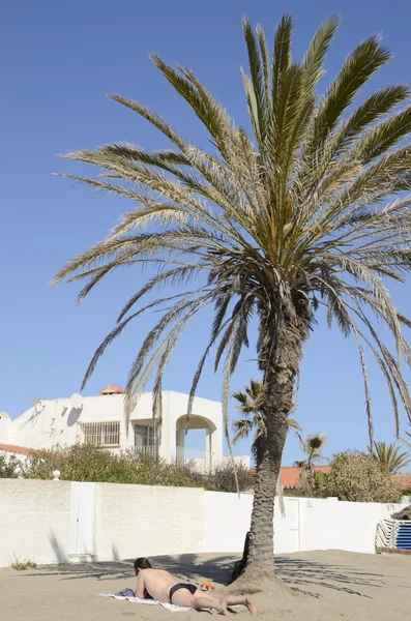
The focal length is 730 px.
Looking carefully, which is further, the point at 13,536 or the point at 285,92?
the point at 13,536

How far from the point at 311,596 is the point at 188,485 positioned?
11256 mm

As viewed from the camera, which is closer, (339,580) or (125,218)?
(125,218)

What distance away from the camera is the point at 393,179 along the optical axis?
1161 centimetres

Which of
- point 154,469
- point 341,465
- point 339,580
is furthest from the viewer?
point 341,465

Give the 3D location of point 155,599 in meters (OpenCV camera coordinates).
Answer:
(-0.67, 3.91, 9.88)

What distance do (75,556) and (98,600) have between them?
18.3 ft

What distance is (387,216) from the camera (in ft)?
38.7

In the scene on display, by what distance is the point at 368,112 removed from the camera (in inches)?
440

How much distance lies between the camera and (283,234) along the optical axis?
11273mm

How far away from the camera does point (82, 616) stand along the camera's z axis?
8.72 metres

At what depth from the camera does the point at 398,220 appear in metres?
12.0

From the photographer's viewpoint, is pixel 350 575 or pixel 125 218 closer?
pixel 125 218

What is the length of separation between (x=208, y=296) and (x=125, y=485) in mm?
6491

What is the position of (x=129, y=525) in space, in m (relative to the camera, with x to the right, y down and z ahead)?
(-1.73, 4.93, 16.78)

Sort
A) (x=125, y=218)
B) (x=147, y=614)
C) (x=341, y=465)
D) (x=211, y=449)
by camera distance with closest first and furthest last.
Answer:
(x=147, y=614) < (x=125, y=218) < (x=341, y=465) < (x=211, y=449)

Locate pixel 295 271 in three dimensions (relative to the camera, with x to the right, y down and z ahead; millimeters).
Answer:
(1455, -627, 11820)

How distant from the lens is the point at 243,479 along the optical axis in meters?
29.8

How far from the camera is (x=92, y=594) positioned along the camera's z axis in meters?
10.4

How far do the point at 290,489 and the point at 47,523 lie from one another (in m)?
26.6

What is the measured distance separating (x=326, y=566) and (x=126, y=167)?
1019 cm

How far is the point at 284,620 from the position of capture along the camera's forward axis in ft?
30.9

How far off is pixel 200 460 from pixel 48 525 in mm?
19524
